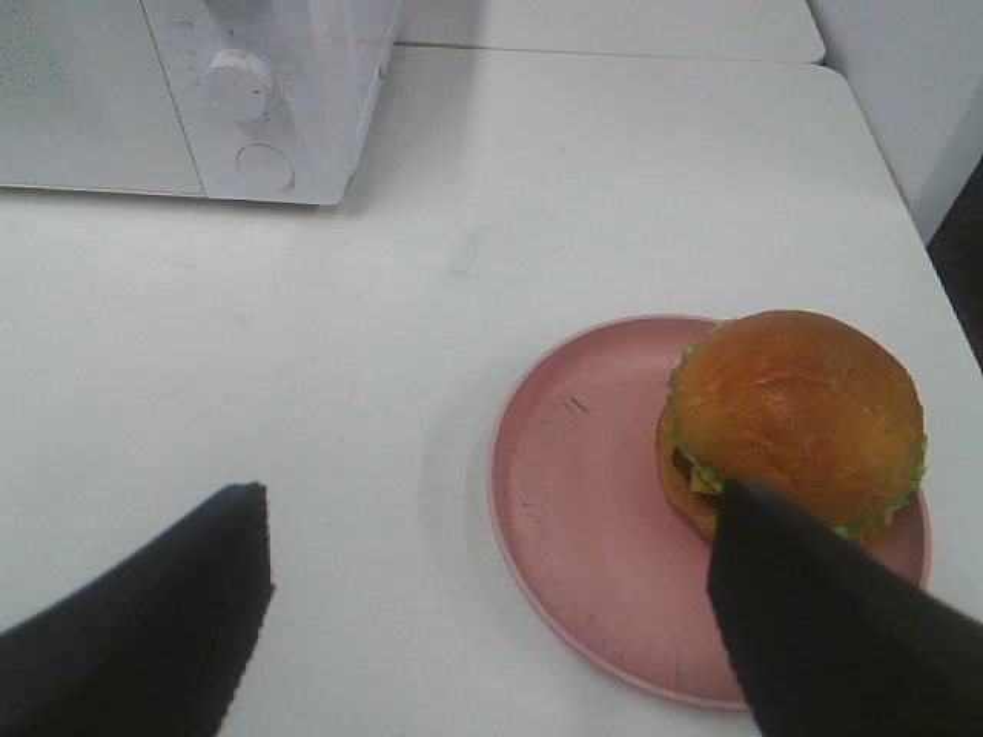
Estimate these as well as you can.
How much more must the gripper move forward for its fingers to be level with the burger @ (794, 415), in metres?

0.18 metres

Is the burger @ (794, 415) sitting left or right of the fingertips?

Right

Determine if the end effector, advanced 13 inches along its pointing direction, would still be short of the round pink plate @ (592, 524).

No

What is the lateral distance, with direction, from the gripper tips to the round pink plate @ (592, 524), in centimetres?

Right 6 centimetres

